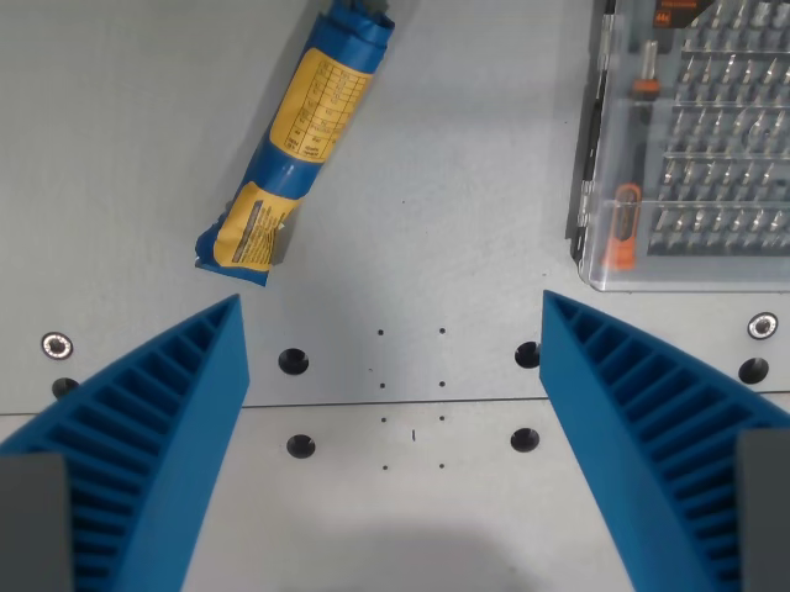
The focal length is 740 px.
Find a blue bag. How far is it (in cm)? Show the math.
Pixel: (303, 141)
Edges: (271, 123), (330, 154)
Size in the image = sqrt((330 - 271)^2 + (154 - 123)^2) = 67 px
Real size ≈ 3.1 cm
Distance from the camera = focal length * real size / size in the image = 740 * 3.1 / 67 = 34.2 cm
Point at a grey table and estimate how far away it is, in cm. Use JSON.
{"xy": [469, 210], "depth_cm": 40.8}
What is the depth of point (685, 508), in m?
0.098
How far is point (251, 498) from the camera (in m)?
0.493
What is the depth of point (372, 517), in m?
0.501
